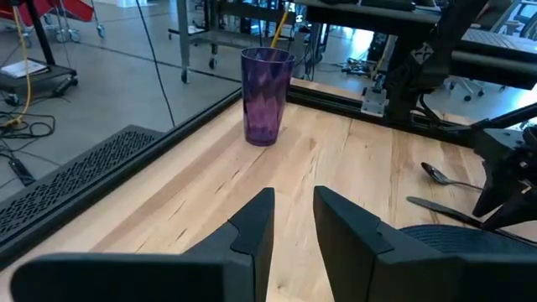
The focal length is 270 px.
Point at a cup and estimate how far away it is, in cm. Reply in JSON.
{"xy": [267, 63], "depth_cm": 40.7}
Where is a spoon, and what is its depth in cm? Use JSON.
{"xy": [437, 175], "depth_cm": 46.4}
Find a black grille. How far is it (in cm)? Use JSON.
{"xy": [38, 201], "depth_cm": 62.3}
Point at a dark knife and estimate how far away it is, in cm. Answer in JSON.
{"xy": [431, 205], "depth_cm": 41.0}
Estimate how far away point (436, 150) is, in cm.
55.2
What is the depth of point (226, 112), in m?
0.60
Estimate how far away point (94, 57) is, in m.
3.22
